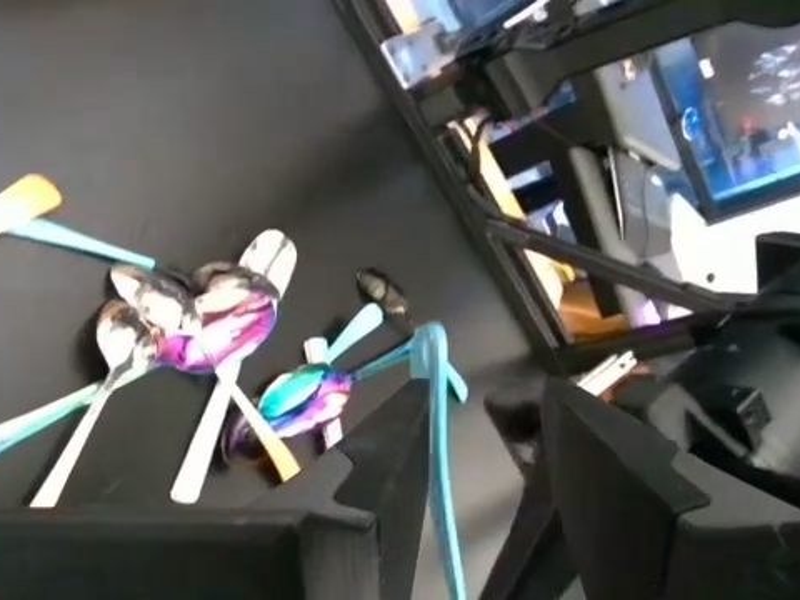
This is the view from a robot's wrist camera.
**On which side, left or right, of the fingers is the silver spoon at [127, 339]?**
left

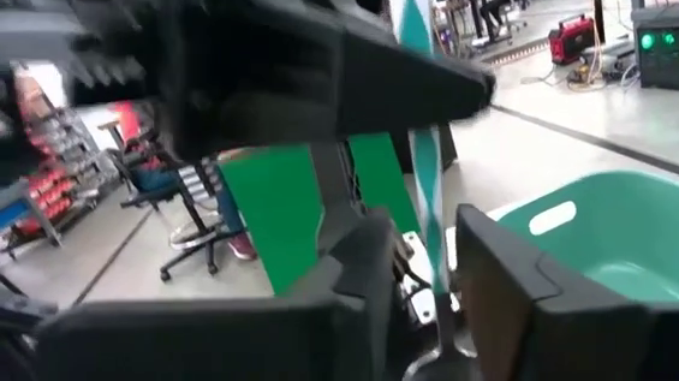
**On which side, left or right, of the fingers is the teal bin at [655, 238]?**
right

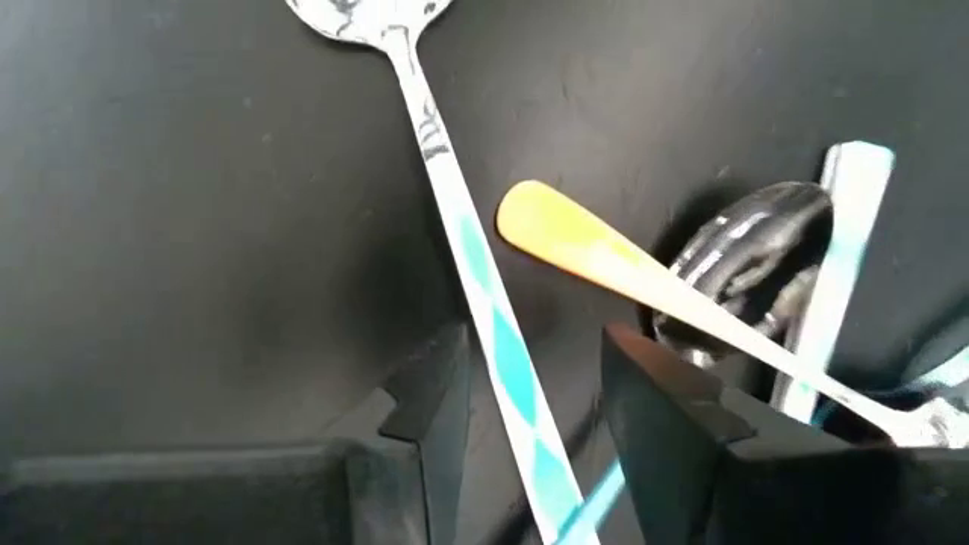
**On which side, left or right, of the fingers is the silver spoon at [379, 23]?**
left

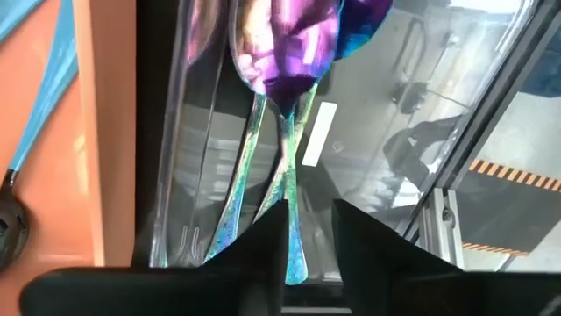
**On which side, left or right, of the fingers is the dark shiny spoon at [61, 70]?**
left

